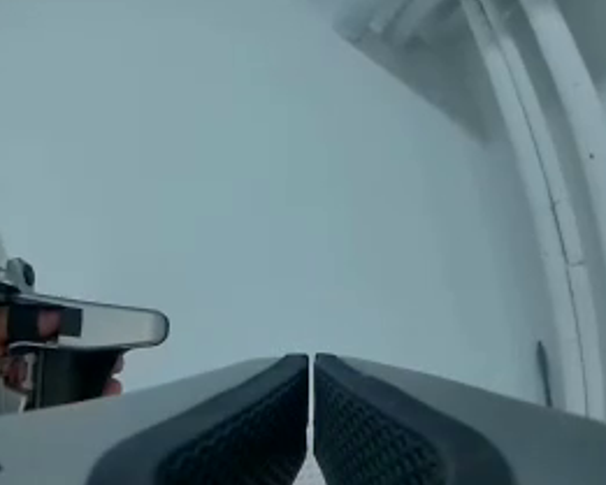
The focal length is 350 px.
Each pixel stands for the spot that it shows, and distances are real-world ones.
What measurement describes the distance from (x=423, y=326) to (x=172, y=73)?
1.070 metres

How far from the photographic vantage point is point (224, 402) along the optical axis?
8.9 cm

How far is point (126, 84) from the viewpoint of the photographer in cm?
89.1

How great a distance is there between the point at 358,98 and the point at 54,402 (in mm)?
1104

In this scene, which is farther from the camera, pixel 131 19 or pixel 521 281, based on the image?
pixel 521 281

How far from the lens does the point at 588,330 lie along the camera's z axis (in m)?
0.729

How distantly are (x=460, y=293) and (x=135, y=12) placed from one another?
4.589 feet

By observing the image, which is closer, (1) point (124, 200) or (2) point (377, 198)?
(1) point (124, 200)

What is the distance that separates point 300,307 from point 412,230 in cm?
41.7

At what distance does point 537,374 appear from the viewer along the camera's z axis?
1114 mm

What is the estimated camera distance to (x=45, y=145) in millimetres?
816

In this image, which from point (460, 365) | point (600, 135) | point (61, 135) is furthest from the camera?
point (460, 365)

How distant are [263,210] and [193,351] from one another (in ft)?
1.342

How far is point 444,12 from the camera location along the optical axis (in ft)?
3.514

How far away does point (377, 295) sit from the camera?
99.9 centimetres

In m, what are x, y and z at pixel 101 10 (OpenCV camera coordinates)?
(-0.674, -0.731, 0.890)

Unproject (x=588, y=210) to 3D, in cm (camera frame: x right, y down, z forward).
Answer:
(73.2, -5.8, 74.6)

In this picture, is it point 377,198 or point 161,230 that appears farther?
point 377,198

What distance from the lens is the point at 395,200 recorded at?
1057mm

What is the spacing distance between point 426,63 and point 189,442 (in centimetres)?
141.8

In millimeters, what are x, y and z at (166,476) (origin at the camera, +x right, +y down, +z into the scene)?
(-25, 44, 58)

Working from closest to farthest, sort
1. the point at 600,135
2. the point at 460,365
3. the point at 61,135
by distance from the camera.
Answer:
the point at 600,135 → the point at 61,135 → the point at 460,365

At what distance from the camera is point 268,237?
94.3 centimetres
